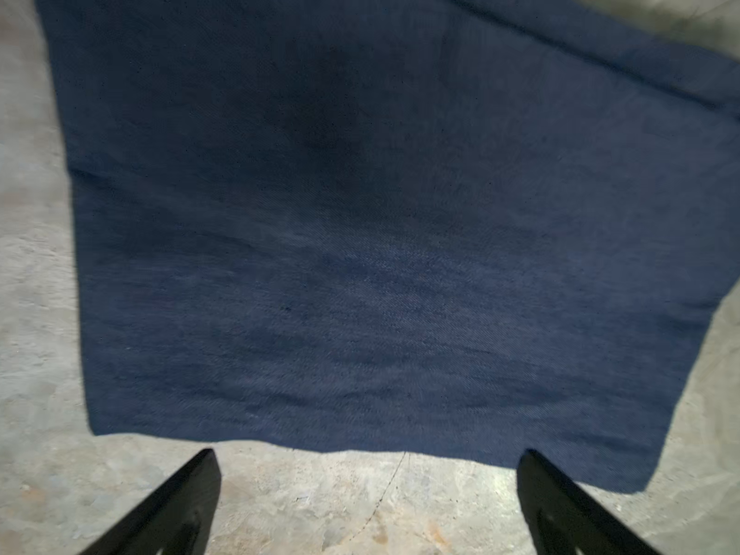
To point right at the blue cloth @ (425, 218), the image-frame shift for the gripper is up.
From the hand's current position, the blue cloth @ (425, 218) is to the right.
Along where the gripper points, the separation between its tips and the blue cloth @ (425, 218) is 10 cm.
